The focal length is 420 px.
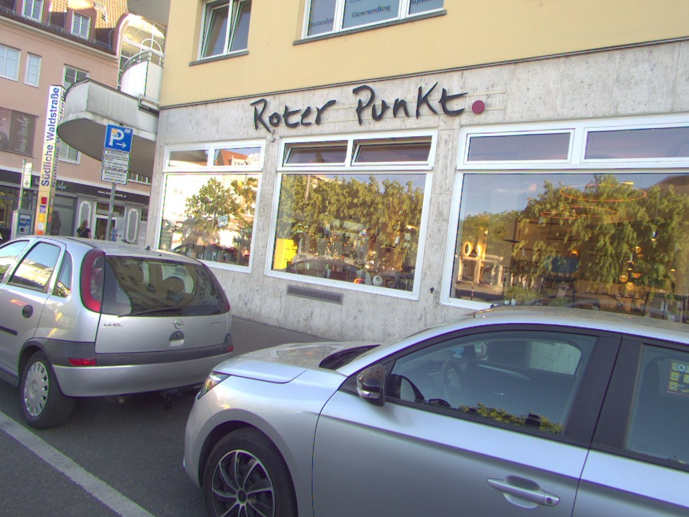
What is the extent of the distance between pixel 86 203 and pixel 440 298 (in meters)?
24.8

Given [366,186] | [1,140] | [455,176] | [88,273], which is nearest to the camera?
[88,273]

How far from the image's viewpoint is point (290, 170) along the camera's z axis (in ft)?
26.7

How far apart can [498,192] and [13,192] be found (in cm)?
2470

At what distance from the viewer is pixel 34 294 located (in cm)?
353

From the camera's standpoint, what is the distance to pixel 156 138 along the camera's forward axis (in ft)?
34.7

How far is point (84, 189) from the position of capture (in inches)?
976

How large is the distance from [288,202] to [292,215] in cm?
27

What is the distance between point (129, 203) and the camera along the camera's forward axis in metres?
26.1

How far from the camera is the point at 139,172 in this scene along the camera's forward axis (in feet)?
52.3

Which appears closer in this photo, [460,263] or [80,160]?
[460,263]

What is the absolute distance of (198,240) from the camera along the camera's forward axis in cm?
1001

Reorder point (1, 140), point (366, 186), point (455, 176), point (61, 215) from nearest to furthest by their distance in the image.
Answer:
point (455, 176) < point (366, 186) < point (1, 140) < point (61, 215)

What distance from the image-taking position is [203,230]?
401 inches

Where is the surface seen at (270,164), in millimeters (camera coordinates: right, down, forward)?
(-1427, -1758, 8416)

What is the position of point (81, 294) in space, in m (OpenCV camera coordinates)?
(-1.96, 0.26, 3.27)

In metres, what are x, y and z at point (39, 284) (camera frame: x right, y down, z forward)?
(-2.69, 0.23, 3.89)

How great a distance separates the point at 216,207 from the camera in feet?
38.5

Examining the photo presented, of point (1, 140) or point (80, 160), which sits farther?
point (80, 160)

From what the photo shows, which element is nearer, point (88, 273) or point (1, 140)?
point (88, 273)

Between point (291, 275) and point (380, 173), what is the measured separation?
2.50 metres

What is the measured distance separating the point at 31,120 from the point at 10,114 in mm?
881

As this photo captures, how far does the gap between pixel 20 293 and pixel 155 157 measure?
9.66 meters
